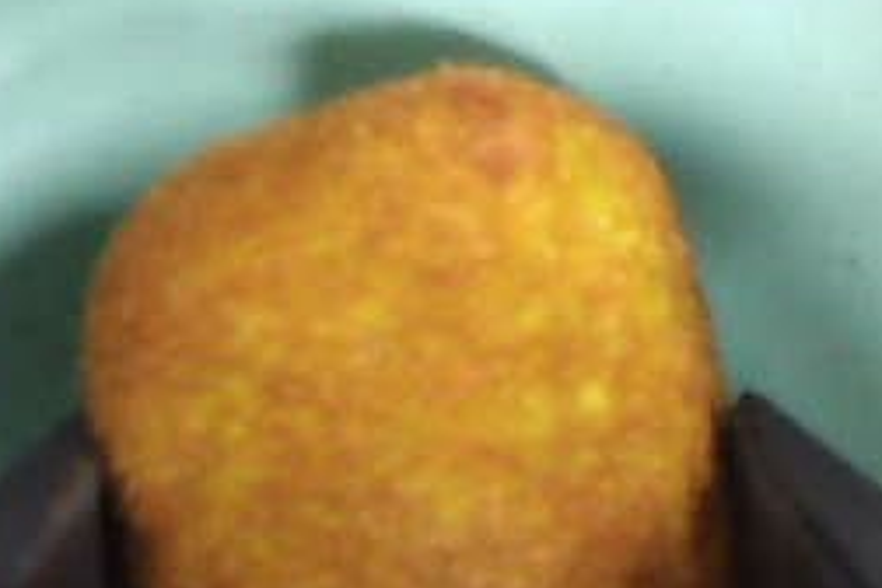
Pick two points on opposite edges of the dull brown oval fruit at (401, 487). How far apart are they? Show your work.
Physical size ≈ 4.1 cm
Opposite edges: (122, 493), (717, 481)
Size in the image = sqrt((717 - 122)^2 + (493 - 481)^2) = 595 px
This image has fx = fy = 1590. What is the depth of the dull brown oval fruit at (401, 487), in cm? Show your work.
Depth = focal length * physical size / size in the image = 1590 * 4.1 / 595 = 11.0 cm
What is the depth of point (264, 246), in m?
0.11
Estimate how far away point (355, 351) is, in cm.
10.4
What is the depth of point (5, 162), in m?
0.14
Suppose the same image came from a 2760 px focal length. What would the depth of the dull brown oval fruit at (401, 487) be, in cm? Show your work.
Depth = focal length * physical size / size in the image = 2760 * 4.1 / 595 = 19.0 cm
